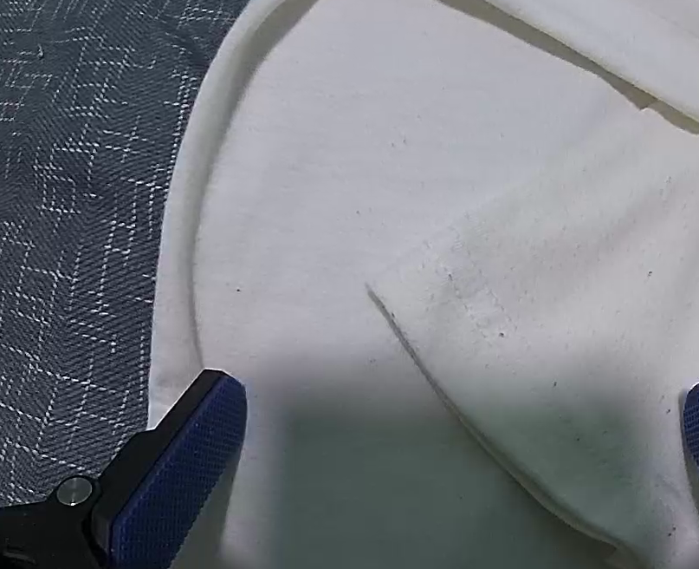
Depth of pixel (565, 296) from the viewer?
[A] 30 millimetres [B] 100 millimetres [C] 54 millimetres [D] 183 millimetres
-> B
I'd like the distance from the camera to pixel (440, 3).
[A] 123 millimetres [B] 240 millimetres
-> A
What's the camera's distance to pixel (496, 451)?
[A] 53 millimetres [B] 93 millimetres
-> B
